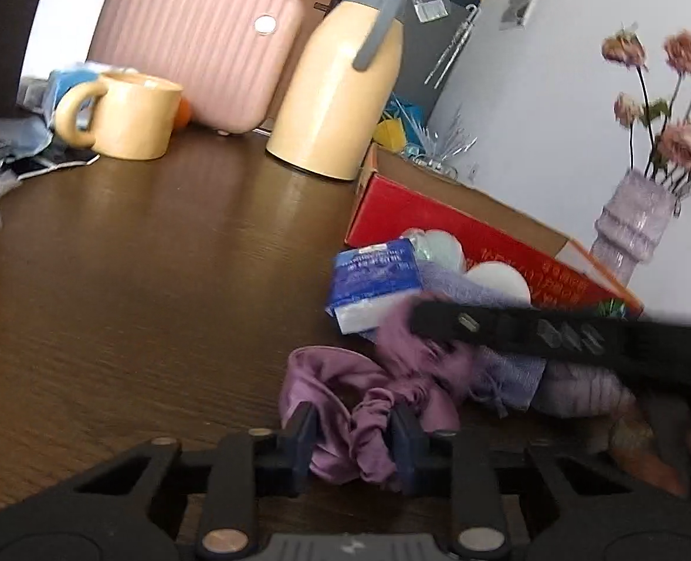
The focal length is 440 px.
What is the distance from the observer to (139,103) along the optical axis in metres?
0.368

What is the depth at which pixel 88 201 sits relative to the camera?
0.287 m

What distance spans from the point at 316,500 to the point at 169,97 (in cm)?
40.0

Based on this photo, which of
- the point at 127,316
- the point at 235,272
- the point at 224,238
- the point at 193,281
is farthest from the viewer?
the point at 224,238

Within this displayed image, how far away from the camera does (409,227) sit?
38.3 cm

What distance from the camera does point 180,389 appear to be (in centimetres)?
17.6

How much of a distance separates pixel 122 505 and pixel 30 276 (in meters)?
0.190

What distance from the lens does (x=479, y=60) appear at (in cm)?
243.9

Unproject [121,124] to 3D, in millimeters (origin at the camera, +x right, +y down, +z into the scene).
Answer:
(-219, -155, 372)

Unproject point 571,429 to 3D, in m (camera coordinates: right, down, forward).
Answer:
(0.155, 0.101, 0.260)

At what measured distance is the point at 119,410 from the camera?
0.151 meters

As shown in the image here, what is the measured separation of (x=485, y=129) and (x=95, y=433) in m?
2.236

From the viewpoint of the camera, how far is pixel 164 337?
20.0 cm

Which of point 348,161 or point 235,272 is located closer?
point 235,272

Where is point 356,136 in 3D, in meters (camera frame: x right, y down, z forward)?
(0.014, -0.197, 0.581)

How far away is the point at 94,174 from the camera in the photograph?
33.3 centimetres

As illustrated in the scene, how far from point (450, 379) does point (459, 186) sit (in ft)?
1.525

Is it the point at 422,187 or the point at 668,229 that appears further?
the point at 668,229

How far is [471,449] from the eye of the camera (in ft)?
0.290

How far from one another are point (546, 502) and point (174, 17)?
661mm

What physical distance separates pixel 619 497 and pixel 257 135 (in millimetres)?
706

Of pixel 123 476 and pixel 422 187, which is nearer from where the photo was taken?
pixel 123 476

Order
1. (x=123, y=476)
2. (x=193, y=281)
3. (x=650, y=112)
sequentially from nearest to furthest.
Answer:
(x=123, y=476), (x=193, y=281), (x=650, y=112)
